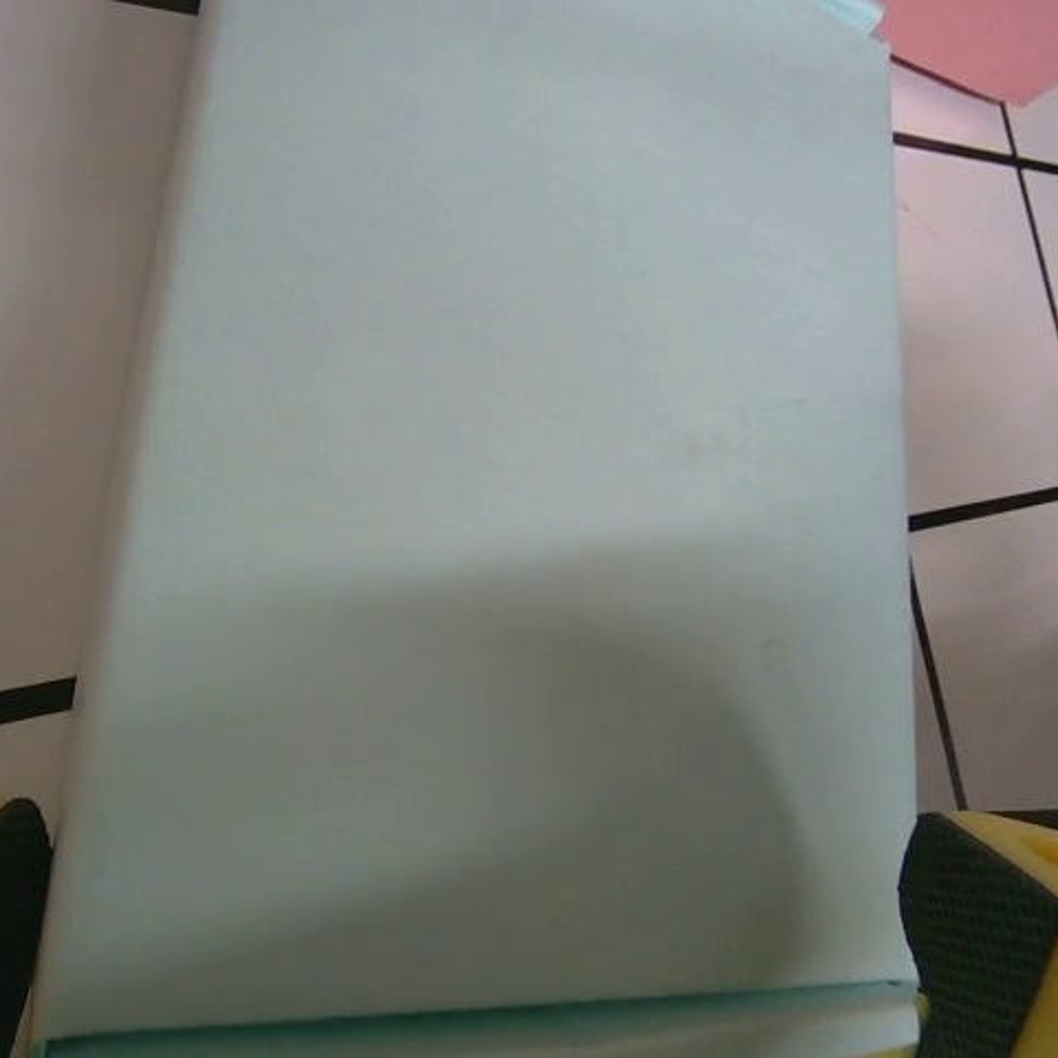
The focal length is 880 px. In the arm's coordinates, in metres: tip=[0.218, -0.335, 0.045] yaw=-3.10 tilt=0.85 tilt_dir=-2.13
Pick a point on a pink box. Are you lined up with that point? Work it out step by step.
Pink box: pixel (1006, 49)
Going straight down, the gripper lands at: (482, 851)
Gap right in the picture ≈ 0.171 m
Gap up in the picture ≈ 0.187 m
Picture right, in the arm's axes = (cos(yaw), sin(yaw)) = (cos(-3.10), sin(-3.10)) = (-0.999, -0.042)
Picture up, in the arm's axes = (-sin(yaw), cos(yaw)) = (0.042, -0.999)
Move = gap right · picture right + gap up · picture up = 0.171 · (-0.999, -0.042) + 0.187 · (0.042, -0.999) = (-0.163, -0.194) m
Goal = tip + move = (0.218, -0.335) + (-0.163, -0.194) = (0.055, -0.529) m
Length of the move = √((-0.163)² + (-0.194)²) = 0.253 m
Lined up (within 0.02 m)? 0.253 ≥ 0.02, so no
